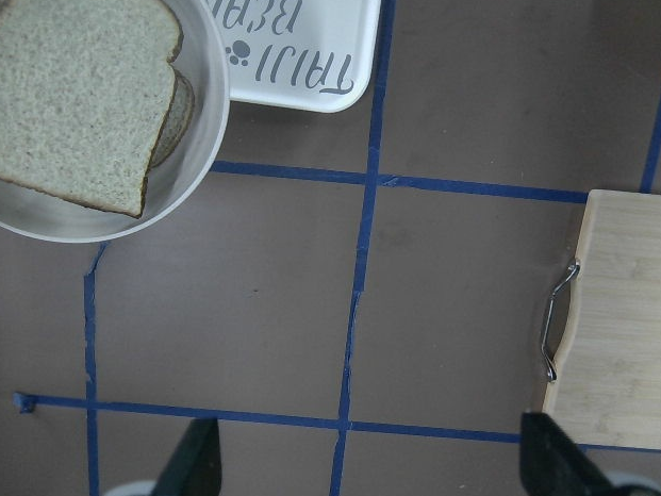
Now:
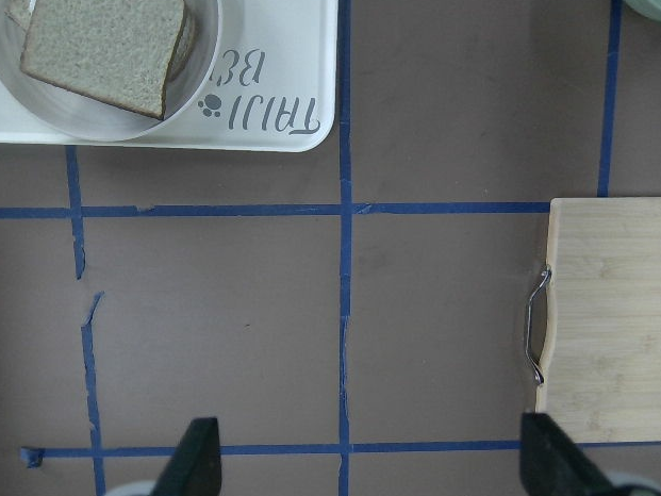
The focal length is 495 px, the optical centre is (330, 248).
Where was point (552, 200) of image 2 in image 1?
[591, 191]
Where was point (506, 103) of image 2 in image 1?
[555, 82]
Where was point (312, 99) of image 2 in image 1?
[348, 56]
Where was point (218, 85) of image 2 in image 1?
[248, 31]
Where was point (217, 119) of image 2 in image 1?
[244, 69]
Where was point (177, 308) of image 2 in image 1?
[184, 265]
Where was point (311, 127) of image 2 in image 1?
[343, 86]
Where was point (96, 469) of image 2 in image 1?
[89, 421]
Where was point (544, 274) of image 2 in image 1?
[572, 268]
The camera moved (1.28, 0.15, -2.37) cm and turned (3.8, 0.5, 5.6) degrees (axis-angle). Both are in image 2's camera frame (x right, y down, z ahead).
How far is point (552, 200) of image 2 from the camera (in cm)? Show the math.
Same point in image 1: (591, 191)
Lens distortion: small
With the camera's turn undone = (591, 191) rotated by (-3.8, -0.5, -5.6) degrees = (579, 200)
Parallax in x = 579 − 552 = 27 px
Pixels from centre = 579 − 330 = 249 px
Depth = (focal length × move right − pixels from centre × move ahead) / parallax = (495 × 1.28 − 249 × (-2.37)) / 27 = (633.6 − (-590.13)) / 27 = 1223.73 / 27 = 45.3 cm
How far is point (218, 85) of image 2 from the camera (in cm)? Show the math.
Same point in image 1: (248, 31)
Lens distortion: small
With the camera's turn undone = (248, 31) rotated by (-3.8, -0.5, -5.6) degrees = (227, 78)
Parallax in x = 227 − 218 = 9 px, too small to triangulate
Depth by eye ≈ 43.1 cm
